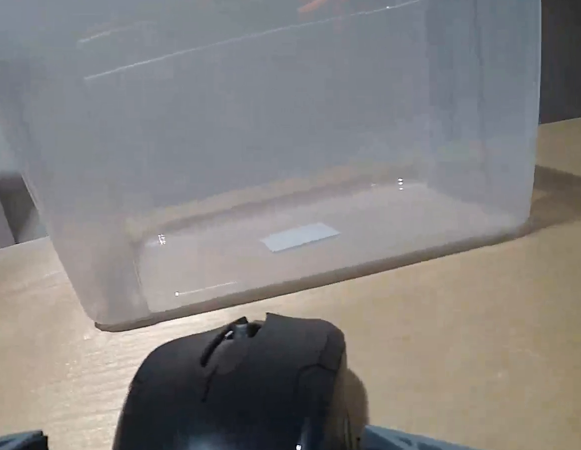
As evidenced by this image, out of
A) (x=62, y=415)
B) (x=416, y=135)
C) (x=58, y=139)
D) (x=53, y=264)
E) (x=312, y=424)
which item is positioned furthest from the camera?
(x=53, y=264)

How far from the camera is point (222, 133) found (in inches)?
8.42

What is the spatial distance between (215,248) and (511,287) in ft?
0.433

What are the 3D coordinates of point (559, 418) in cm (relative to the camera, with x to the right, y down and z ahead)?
(7.7, 5.2, 13.2)

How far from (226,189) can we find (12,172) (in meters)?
1.441

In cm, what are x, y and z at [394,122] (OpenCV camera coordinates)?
(4.7, -4.6, 22.9)

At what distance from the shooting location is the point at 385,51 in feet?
0.714

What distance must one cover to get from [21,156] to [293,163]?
12.1 centimetres

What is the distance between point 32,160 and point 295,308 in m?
0.136

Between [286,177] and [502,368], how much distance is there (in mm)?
120

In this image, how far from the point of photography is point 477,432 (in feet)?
0.433

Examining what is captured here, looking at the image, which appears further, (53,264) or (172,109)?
(53,264)

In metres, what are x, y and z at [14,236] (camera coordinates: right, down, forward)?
(-0.871, 0.016, 1.440)

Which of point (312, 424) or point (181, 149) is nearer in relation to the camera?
point (312, 424)

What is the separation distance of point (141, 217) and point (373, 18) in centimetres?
13.0

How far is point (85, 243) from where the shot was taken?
217 mm

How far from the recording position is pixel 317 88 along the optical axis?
0.710 feet

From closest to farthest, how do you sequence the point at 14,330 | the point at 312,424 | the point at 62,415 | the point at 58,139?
the point at 312,424, the point at 62,415, the point at 58,139, the point at 14,330

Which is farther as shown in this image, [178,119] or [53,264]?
[53,264]

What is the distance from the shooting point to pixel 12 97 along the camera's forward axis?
0.621ft

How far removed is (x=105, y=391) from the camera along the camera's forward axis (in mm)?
181

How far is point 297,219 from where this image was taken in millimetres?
235

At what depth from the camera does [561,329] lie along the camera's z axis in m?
0.175
